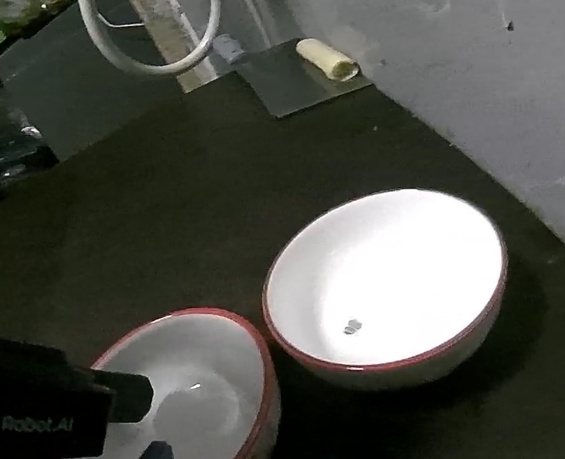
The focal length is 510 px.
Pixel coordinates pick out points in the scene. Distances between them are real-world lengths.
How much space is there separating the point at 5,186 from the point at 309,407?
1.713 metres

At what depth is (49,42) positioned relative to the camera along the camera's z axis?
1019 mm

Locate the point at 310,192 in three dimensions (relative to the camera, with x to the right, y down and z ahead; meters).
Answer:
(0.016, -0.022, 0.299)

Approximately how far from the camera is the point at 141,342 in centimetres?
18.6

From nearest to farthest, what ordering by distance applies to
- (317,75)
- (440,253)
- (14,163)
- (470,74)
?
(440,253), (470,74), (317,75), (14,163)

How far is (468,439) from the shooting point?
0.153m

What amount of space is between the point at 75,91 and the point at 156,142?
766 millimetres

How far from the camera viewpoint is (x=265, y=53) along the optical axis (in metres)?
0.517

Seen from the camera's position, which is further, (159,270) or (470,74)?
(159,270)

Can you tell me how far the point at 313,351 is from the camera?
17.7 centimetres

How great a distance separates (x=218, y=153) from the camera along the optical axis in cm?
38.8

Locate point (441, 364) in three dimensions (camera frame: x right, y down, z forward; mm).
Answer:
(49, 39, 148)

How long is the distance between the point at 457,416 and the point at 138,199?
0.292m

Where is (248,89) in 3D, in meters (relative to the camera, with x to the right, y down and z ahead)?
(-0.030, -0.133, 0.475)

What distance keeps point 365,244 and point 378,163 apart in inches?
4.20

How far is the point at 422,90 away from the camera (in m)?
0.298

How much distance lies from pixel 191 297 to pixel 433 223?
135 mm

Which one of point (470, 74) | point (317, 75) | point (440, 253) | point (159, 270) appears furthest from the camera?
point (317, 75)

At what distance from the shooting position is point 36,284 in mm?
351

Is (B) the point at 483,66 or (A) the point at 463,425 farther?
(B) the point at 483,66

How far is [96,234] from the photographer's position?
0.371 metres

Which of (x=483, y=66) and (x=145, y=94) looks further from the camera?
(x=145, y=94)

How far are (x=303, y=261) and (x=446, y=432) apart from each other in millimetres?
85
